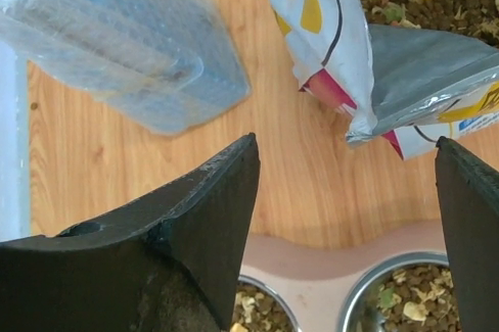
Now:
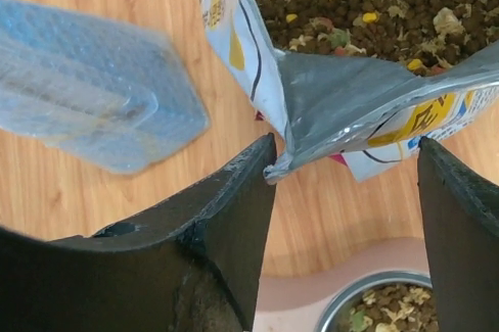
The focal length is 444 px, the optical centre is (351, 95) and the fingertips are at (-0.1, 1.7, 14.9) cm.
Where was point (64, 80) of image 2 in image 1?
[119, 36]
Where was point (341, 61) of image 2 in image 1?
[411, 33]
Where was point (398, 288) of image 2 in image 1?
[430, 269]
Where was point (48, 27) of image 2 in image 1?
out of view
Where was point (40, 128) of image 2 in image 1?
[91, 82]
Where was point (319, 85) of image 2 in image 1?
[389, 55]
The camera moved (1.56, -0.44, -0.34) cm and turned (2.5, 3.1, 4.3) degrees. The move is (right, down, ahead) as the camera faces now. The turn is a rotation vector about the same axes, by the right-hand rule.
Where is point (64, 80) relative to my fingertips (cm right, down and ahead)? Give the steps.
Match in image 1: (119, 36)
Lens distortion: small
With the camera's turn undone = (119, 36) rotated by (-2.5, -3.1, -4.3) degrees = (85, 73)
Parallax in x = 85 − 64 = 21 px
Pixels from centre = 85 − 351 = -266 px
Depth = (focal length × move right − pixels from centre × move ahead) ÷ parallax = (444 × 1.56 − (-266) × (-0.34)) ÷ 21 = (692.64 − 90.44) ÷ 21 = 602.2 ÷ 21 = 28.7 cm
Right of the camera ≈ -18.8 cm
Down from the camera ≈ -1.0 cm
From the fingertips = (right, down, depth) − fingertips = (-18.8, -1.0, 28.7) − (-0.1, 1.7, 14.9) = (-18.7, -2.7, 13.8) cm
Between the fingers? no
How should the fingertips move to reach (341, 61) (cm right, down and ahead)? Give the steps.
Match in image 1: (411, 33)
Lens distortion: small
With the camera's turn undone = (411, 33) rotated by (-2.5, -3.1, -4.3) degrees = (382, 50)
Parallax in x = 382 − 341 = 41 px
Pixels from centre = 382 − 351 = 31 px
Depth = (focal length × move right − pixels from centre × move ahead) ÷ parallax = (444 × 1.56 − 31 × (-0.34)) ÷ 41 = (692.64 − (-10.54)) ÷ 41 = 703.18 ÷ 41 = 17.2 cm
Right of the camera = (x − centre x) × depth ÷ focal length = (341 − 351) × 17.2 ÷ 444 = -0.4 cm
Down from the camera = (y − centre y) × depth ÷ focal length = (61 − 95) × 17.2 ÷ 444 = -1.3 cm
From the fingertips = (right, down, depth) − fingertips = (-0.4, -1.3, 17.2) − (-0.1, 1.7, 14.9) = (-0.3, -3.0, 2.3) cm
Between the fingers? no
